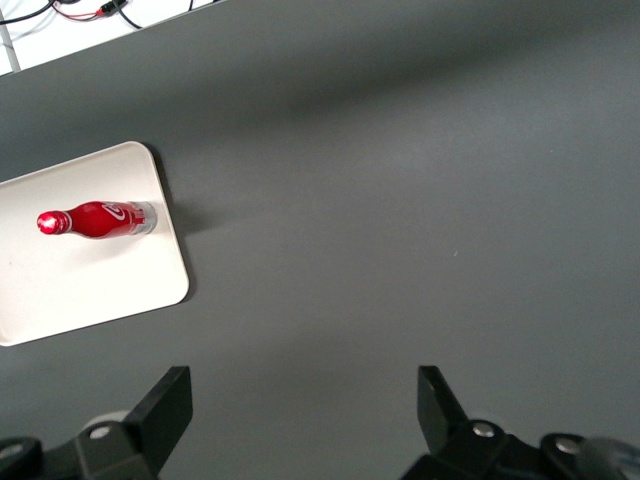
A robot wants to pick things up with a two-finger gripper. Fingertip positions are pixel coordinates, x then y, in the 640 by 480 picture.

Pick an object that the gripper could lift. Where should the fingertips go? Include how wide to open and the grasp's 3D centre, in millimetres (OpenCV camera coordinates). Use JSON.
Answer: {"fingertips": [[75, 200], [79, 241]], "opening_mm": 50, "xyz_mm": [-304, -24, 470]}

